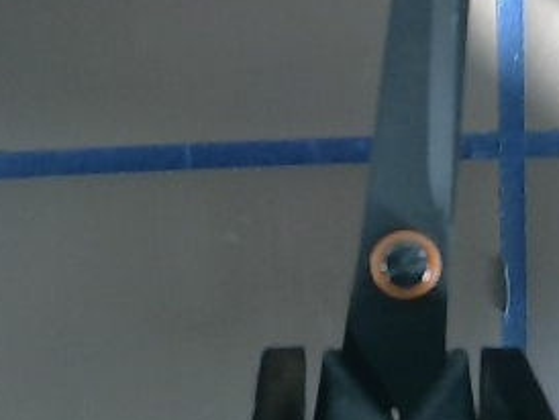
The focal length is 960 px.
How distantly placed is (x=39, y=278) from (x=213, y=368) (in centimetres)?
7.2

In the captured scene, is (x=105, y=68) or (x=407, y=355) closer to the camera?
(x=407, y=355)

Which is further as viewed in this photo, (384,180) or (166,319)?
(166,319)

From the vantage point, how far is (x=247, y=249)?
1.172 feet

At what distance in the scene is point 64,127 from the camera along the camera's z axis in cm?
35.2

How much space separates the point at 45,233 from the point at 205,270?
60 mm

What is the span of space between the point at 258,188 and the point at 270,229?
0.052 ft

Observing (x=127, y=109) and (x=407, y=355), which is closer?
(x=407, y=355)

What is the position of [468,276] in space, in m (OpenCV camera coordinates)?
(0.071, 0.025, 0.358)

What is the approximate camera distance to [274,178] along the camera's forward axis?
354mm

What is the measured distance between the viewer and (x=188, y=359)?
36.3 centimetres

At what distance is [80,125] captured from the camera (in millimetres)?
351

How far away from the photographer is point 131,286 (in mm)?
360

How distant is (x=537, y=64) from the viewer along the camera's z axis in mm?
347

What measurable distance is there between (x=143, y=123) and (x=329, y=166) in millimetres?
70

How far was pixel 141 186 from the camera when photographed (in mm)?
354

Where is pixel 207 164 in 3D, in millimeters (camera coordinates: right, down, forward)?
(-27, -17, 353)

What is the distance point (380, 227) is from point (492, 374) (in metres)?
0.029

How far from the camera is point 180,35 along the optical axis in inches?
13.64

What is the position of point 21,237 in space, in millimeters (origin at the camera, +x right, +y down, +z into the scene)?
(-95, 10, 357)

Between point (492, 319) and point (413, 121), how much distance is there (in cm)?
23.3
